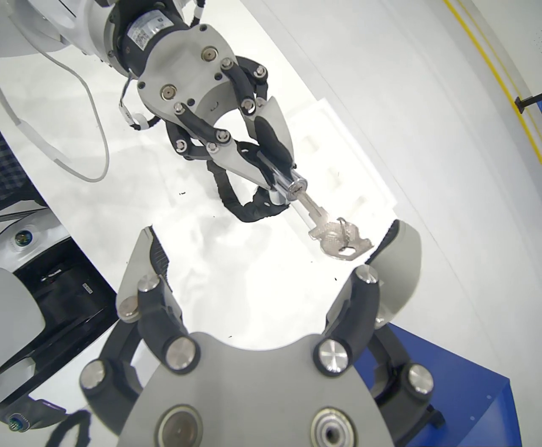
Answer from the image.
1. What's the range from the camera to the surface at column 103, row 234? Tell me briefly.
The z-distance from the camera to the surface at column 103, row 234 is 378 millimetres.
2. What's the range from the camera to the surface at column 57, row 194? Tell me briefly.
The z-distance from the camera to the surface at column 57, row 194 is 364 millimetres.
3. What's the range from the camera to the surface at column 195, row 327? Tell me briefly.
The z-distance from the camera to the surface at column 195, row 327 is 403 millimetres.
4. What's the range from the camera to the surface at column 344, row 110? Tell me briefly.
The z-distance from the camera to the surface at column 344, row 110 is 1259 millimetres.
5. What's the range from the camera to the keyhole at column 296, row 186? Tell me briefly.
The z-distance from the camera to the keyhole at column 296, row 186 is 148 millimetres.
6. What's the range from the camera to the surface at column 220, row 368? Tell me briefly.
The z-distance from the camera to the surface at column 220, row 368 is 55 millimetres.
